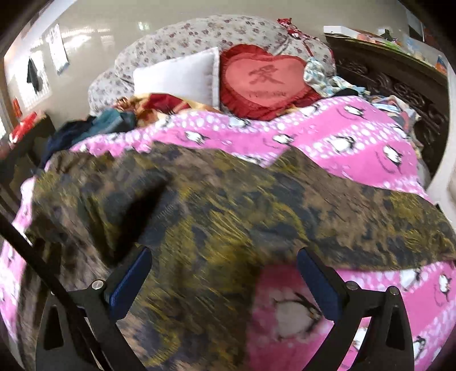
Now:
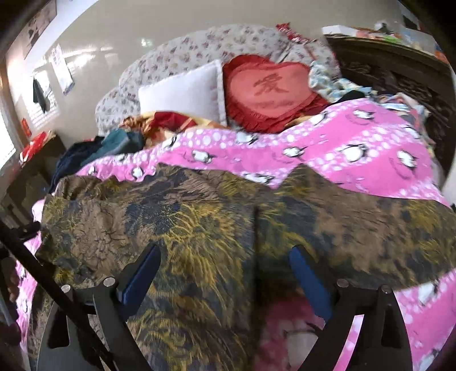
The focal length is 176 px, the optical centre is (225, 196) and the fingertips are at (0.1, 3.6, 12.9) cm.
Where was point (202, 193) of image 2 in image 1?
[196, 167]
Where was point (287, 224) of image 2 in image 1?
[277, 196]
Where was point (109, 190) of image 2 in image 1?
[103, 165]
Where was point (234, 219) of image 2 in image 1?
[227, 190]
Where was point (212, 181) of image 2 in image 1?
[206, 158]
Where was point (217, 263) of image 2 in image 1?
[211, 226]
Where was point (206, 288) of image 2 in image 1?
[200, 253]
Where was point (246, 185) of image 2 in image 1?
[239, 162]
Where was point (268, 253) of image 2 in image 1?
[259, 221]
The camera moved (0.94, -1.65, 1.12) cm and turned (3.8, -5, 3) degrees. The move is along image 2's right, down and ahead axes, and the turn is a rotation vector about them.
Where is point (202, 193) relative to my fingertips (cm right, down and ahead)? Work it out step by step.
Same point in image 1: (196, 167)
Lens distortion: small
With the camera's turn undone = (196, 167) rotated by (-3.8, 5, -3) degrees = (211, 180)
Disparity in y = 180 - 193 = -13 px
Pixels from centre = 180 - 196 = -16 px
Depth = (focal length * move down - pixels from centre * move ahead) / disparity = (176 * (-1.65) - (-16) * 1.12) / (-13) = (-290.4 - (-17.92)) / (-13) = -272.48 / (-13) = 21.0 cm
Right of the camera = (x - centre x) * depth / focal length = (202 - 225) * 21.0 / 176 = -2.7 cm
Down from the camera = (y - centre y) * depth / focal length = (193 - 196) * 21.0 / 176 = -0.4 cm
From the fingertips = (right, down, depth) - fingertips = (-2.7, -0.4, 21.0) - (0.1, 3.6, 12.9) = (-2.8, -4.0, 8.1) cm
Would the fingertips close on that exact spot? no
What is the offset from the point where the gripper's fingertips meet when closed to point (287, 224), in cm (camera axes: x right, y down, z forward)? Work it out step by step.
Same point in image 1: (277, 196)
Lens distortion: too large to triangulate
Depth by eye ~ 14.2 cm
Right of the camera ~ 5.3 cm
Down from the camera ~ 2.3 cm
From the fingertips = (right, down, depth) - fingertips = (5.3, 2.3, 14.2) - (0.1, 3.6, 12.9) = (5.2, -1.3, 1.3) cm
Would the fingertips close on that exact spot? no
